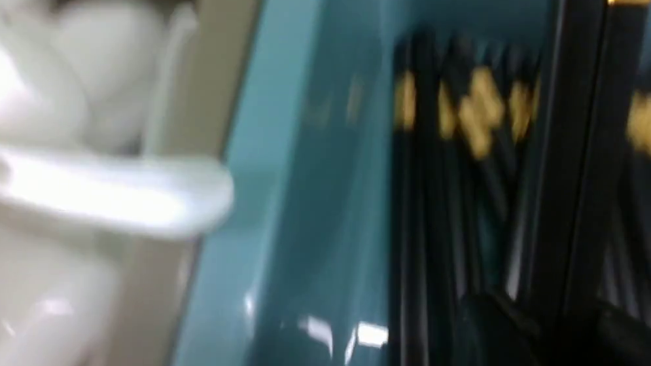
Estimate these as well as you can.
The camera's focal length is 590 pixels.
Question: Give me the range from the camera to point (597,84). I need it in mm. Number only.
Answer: 86

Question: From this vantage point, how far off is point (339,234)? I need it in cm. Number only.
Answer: 17.8

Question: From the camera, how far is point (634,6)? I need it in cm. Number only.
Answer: 8.3

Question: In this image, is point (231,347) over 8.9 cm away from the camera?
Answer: yes

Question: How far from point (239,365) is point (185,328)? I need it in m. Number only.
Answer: 0.013

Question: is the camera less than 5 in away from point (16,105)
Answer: no

